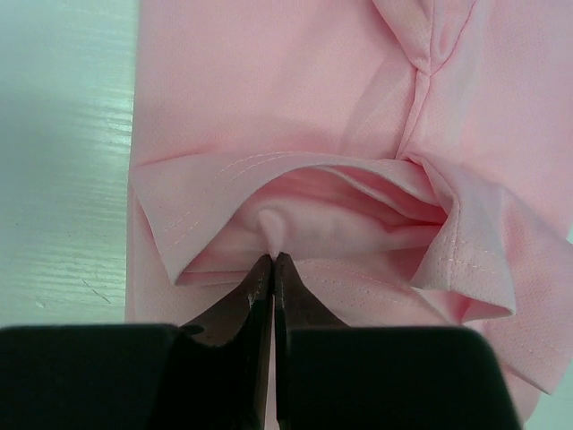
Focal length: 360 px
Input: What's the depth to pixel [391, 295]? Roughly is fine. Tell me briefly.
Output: 157 millimeters from the camera.
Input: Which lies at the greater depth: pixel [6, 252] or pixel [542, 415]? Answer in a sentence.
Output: That would be pixel [542, 415].
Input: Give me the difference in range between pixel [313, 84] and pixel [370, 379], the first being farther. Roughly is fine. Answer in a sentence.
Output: My estimate is 114 millimeters.
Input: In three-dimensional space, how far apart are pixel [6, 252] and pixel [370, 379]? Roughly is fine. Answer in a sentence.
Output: That's roughly 161 millimeters.
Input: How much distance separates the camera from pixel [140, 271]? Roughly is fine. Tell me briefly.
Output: About 146 millimeters.
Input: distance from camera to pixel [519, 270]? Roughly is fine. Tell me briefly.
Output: Somewhere near 159 millimeters.
